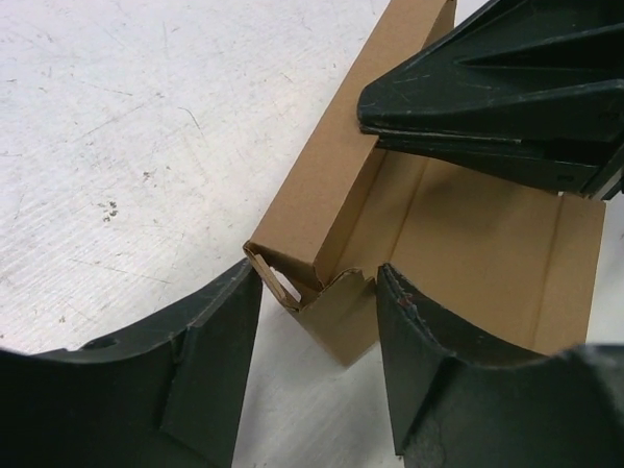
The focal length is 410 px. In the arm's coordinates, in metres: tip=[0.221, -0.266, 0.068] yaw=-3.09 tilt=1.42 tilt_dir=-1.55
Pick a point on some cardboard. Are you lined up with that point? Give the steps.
Cardboard: at (503, 251)
Going straight down, the gripper lands at: (317, 269)
Gap right in the image ≈ 0.100 m
Gap up in the image ≈ 0.033 m
Image right, in the arm's axes = (cos(yaw), sin(yaw)) = (cos(-3.09), sin(-3.09)) = (-0.999, -0.052)
Image up, in the arm's axes = (-sin(yaw), cos(yaw)) = (0.052, -0.999)
Move = gap right × image right + gap up × image up = 0.100 × (-0.999, -0.052) + 0.033 × (0.052, -0.999) = (-0.098, -0.038) m
Goal = tip + move = (0.221, -0.266) + (-0.098, -0.038) = (0.123, -0.304) m
Distance to move = √((-0.098)² + (-0.038)²) = 0.105 m
Lined up (within 0.02 m)? 0.105 ≥ 0.02, so no
